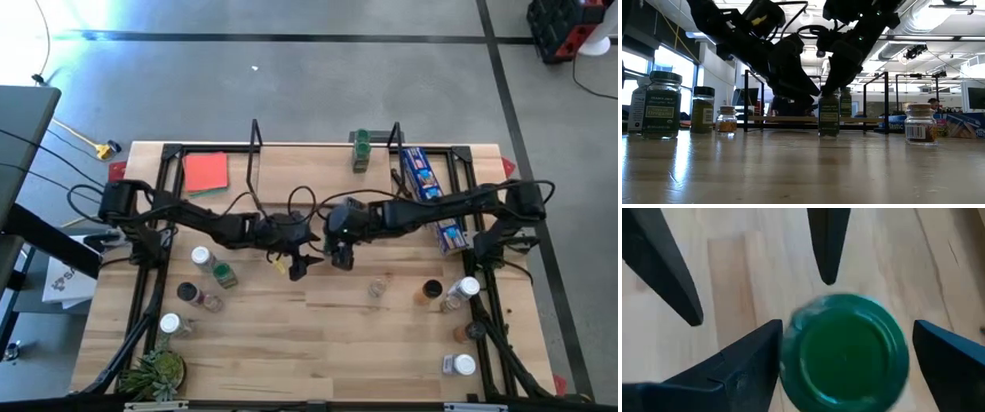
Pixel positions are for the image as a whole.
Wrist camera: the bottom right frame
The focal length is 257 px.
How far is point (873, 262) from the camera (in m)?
0.208
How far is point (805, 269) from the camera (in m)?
0.203
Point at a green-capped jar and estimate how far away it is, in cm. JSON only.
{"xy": [844, 358], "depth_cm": 8.6}
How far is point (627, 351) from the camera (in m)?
0.181
